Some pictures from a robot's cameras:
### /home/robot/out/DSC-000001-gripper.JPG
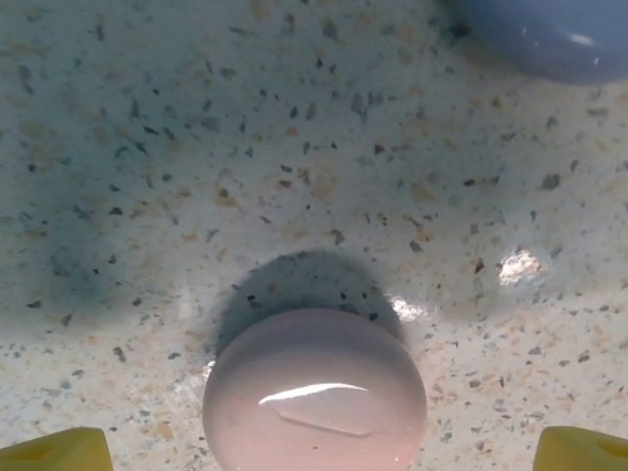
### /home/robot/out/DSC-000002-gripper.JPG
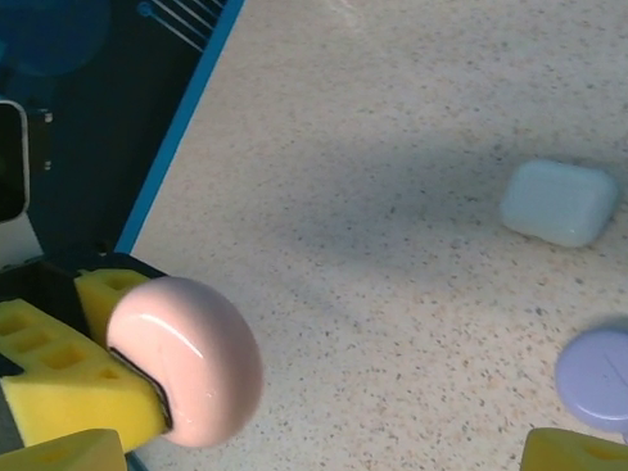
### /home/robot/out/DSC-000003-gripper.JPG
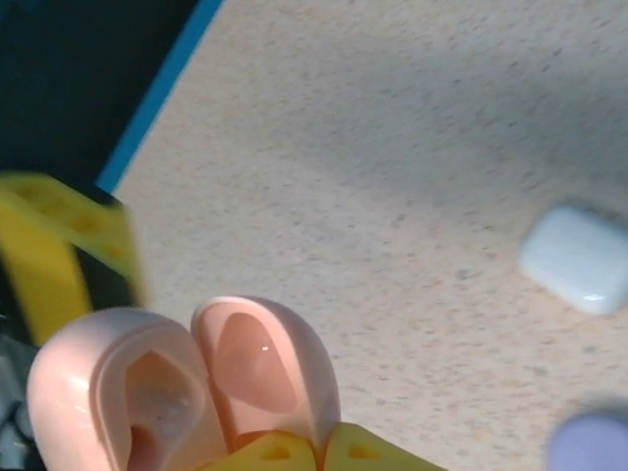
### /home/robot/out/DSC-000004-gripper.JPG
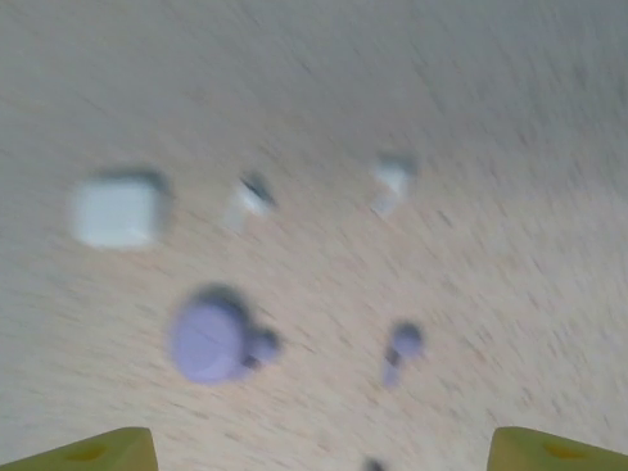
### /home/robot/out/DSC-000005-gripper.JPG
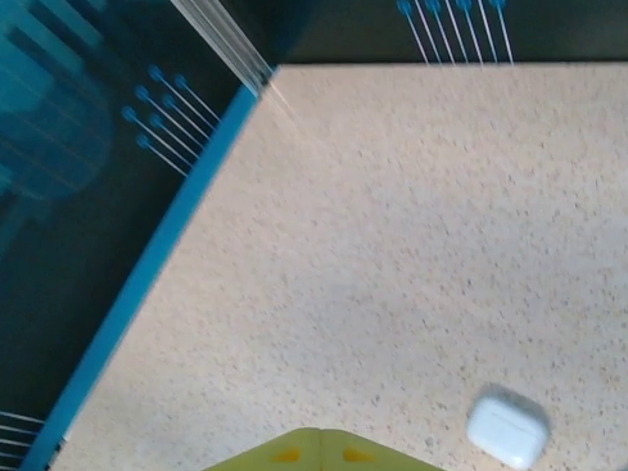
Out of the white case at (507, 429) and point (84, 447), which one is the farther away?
point (84, 447)
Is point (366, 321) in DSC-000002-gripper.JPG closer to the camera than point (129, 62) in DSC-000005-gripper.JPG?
yes
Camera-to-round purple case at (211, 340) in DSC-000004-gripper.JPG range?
27.7 centimeters
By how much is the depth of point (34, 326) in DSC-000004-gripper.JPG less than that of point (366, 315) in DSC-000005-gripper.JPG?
19.0 centimeters
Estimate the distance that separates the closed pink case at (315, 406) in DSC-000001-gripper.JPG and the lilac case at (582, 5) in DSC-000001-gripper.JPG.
8.3 centimeters
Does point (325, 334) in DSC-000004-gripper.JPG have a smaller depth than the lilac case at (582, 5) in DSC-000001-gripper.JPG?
no
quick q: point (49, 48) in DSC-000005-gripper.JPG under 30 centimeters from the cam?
no
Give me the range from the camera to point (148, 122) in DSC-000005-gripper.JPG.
75.7 centimeters
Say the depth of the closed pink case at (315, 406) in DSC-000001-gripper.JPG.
10.1 centimeters
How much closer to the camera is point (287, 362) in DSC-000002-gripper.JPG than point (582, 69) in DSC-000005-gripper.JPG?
14.2 centimeters
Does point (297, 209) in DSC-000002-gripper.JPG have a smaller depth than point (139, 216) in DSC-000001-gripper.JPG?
no
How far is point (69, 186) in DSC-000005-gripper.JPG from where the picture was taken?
68.8 centimeters
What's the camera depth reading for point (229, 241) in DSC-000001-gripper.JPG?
10.9 centimeters
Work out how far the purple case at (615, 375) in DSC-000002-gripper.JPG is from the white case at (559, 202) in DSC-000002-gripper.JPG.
9.6 centimeters
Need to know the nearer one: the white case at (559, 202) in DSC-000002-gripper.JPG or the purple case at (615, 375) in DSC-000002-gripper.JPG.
the purple case
